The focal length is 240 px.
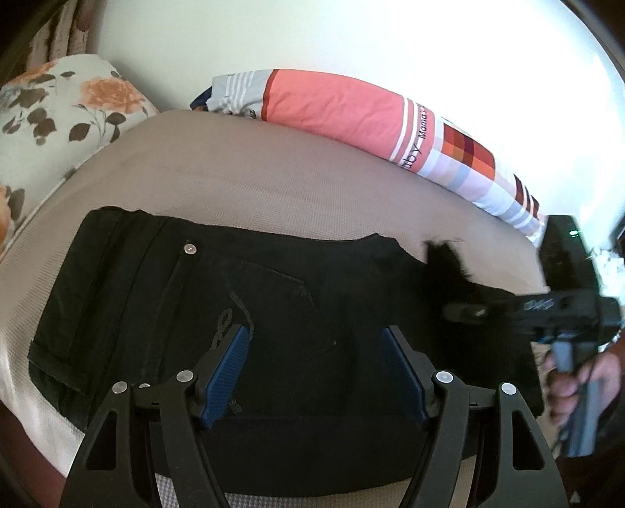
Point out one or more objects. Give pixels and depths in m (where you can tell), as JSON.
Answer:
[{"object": "floral pillow", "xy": [62, 110]}, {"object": "metal rivet", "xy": [190, 247], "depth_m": 0.169}, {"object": "beige bed", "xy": [273, 187], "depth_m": 0.298}, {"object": "pink striped pillow", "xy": [343, 110], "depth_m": 0.416}]

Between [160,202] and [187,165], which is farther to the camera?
[187,165]

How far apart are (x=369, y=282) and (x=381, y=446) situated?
144mm

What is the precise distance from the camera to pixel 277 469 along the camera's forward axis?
0.108 m

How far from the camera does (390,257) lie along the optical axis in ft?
0.799

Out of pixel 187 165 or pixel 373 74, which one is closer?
pixel 187 165

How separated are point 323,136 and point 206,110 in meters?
0.288

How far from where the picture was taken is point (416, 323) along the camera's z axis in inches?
8.13

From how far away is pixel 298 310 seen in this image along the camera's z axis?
0.178 m

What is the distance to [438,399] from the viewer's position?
64 mm

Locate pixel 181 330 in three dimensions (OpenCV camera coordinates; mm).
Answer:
(-82, 41, 130)

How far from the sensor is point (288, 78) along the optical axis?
0.397 m

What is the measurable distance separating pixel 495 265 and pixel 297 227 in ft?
1.259

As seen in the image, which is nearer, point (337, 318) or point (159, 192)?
point (337, 318)

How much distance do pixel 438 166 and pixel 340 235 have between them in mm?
354

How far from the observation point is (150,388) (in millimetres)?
62

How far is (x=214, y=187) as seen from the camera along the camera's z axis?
26.8 centimetres

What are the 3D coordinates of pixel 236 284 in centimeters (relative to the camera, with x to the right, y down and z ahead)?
(-5.7, 1.4, 17.0)
